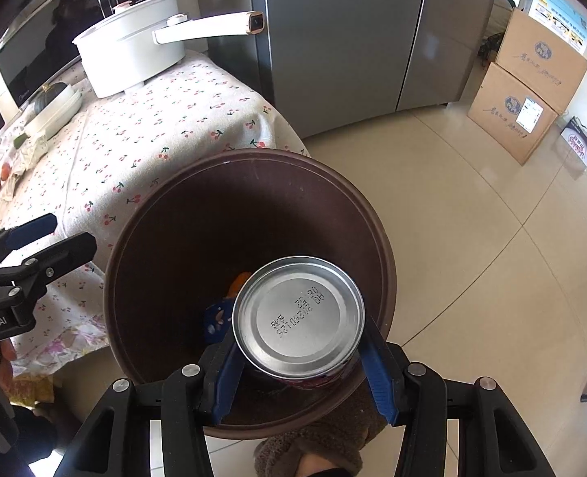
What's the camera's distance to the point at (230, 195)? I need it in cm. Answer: ~28.1 centimetres
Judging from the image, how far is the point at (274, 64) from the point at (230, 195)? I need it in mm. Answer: ~312 millimetres
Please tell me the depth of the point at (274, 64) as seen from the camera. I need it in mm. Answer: ~399 millimetres
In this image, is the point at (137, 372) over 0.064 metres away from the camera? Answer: yes
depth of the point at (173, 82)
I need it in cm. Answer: ~32.9 centimetres
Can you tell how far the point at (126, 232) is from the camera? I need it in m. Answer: ~0.208 metres
